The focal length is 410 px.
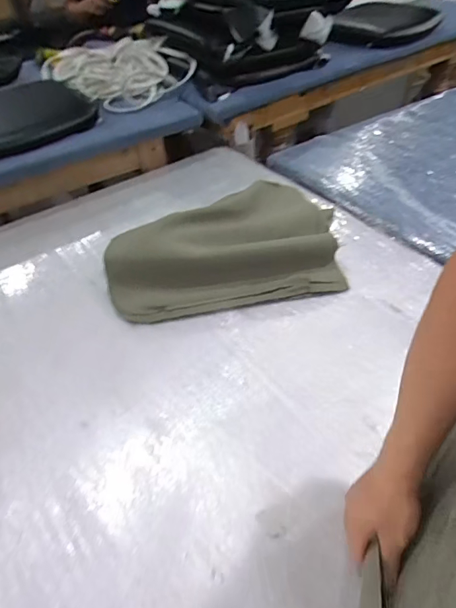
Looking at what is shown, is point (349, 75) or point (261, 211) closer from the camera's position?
point (261, 211)

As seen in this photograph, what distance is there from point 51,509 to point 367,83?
1.664 meters

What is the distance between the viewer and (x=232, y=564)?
50.9 cm

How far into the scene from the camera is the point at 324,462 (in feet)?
1.940

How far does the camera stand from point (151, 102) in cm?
127.7

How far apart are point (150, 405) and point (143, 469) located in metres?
0.105

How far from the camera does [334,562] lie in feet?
1.673

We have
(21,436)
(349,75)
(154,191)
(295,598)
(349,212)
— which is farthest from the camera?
(349,75)

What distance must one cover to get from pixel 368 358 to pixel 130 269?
0.477 m

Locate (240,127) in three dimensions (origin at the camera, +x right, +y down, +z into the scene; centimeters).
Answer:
(4.0, -57.2, 132.8)

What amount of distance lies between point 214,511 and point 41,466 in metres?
0.264

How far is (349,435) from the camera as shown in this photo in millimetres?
618

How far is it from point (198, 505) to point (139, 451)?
0.120 m

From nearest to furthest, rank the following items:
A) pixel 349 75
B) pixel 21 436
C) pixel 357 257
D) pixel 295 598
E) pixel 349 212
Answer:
pixel 295 598 → pixel 21 436 → pixel 357 257 → pixel 349 212 → pixel 349 75

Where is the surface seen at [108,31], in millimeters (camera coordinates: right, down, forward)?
(-511, -1162, 1741)

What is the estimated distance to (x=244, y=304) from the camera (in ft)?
2.669

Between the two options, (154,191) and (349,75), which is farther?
(349,75)

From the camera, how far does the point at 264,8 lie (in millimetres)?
1178

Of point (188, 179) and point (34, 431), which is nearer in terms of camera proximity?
point (34, 431)

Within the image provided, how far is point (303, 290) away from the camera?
817mm

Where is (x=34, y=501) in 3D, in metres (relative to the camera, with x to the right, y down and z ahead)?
(-0.270, 0.276, 0.571)

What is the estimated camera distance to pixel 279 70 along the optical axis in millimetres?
1323

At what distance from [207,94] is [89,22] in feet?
3.527
